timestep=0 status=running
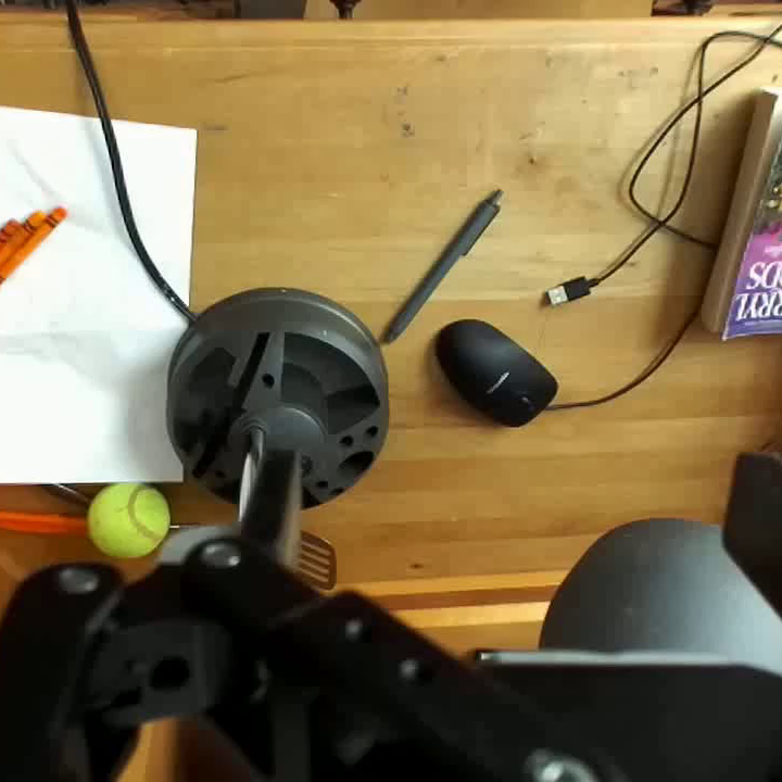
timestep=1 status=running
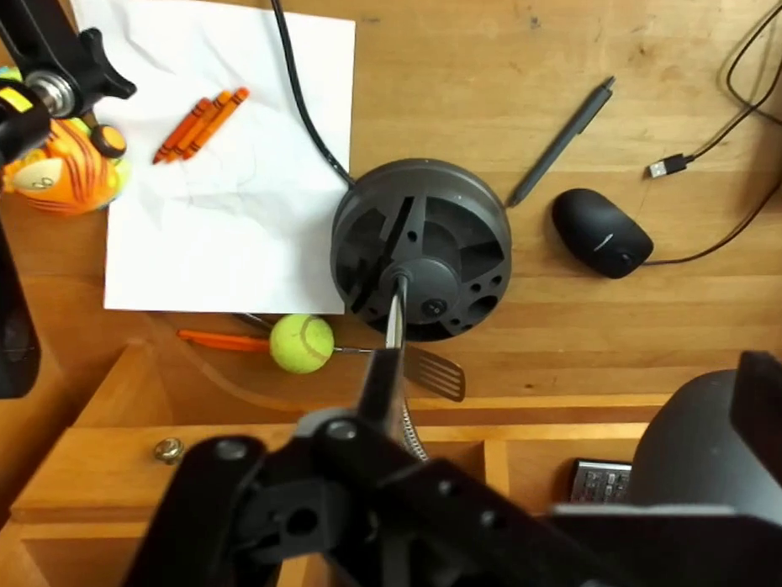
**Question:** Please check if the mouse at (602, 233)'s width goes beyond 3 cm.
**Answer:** yes

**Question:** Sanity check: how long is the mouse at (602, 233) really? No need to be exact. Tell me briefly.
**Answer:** Best guess, 10 cm.

